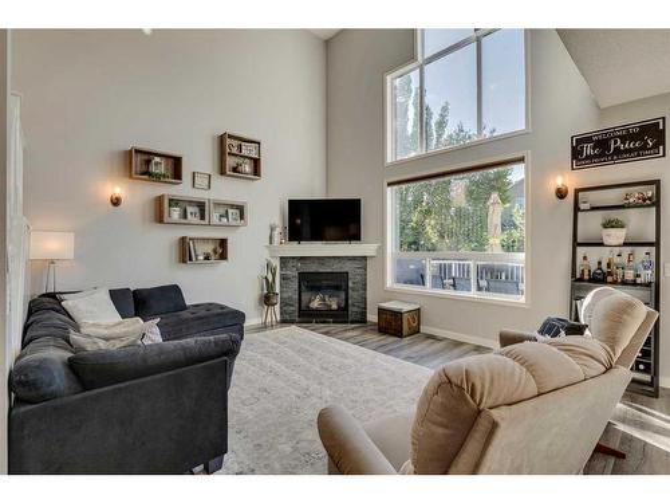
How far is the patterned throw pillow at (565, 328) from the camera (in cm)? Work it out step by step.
Endpoints: (538, 328), (586, 328)
Physical span: about 30.5 cm
Apparent span = 586 - 538 = 48 px
Focal length: about 350 px
Depth = focal length * physical span / apparent span = 350 * 30.5 / 48 = 222.4 cm
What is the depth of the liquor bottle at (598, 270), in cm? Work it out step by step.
Endpoints: (598, 260), (598, 282)
Physical span: about 21.1 cm
Apparent span = 282 - 260 = 22 px
Depth = focal length * physical span / apparent span = 350 * 21.1 / 22 = 335.7 cm
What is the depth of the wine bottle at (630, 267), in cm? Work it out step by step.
Endpoints: (629, 251), (629, 283)
Physical span: about 29.1 cm
Apparent span = 283 - 251 = 32 px
Depth = focal length * physical span / apparent span = 350 * 29.1 / 32 = 318.3 cm
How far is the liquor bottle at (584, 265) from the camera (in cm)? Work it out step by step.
Endpoints: (584, 253), (583, 280)
Physical span: about 27.1 cm
Apparent span = sqrt((584 - 583)^2 + (280 - 253)^2) = 27 px
Depth = focal length * physical span / apparent span = 350 * 27.1 / 27 = 351.3 cm
